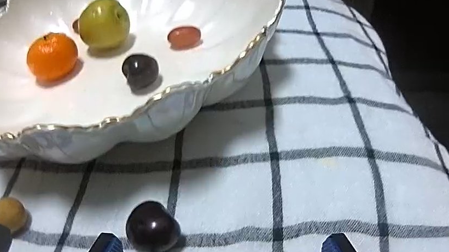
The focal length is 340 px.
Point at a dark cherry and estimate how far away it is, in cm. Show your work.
Pixel: (151, 227)
Edges: (133, 209), (169, 250)
Size in the image = sqrt((169 - 133)^2 + (250 - 209)^2) = 55 px
True size ≈ 2.7 cm
Distance from the camera = focal length * true size / size in the image = 340 * 2.7 / 55 = 16.7 cm
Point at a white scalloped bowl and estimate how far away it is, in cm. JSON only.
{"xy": [86, 145], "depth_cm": 16.0}
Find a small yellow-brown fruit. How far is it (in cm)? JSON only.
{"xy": [8, 213], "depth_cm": 16.5}
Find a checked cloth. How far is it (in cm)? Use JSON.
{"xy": [326, 151], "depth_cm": 20.5}
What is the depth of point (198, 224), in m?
0.178
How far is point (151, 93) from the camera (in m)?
0.247
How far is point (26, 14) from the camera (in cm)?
29.2
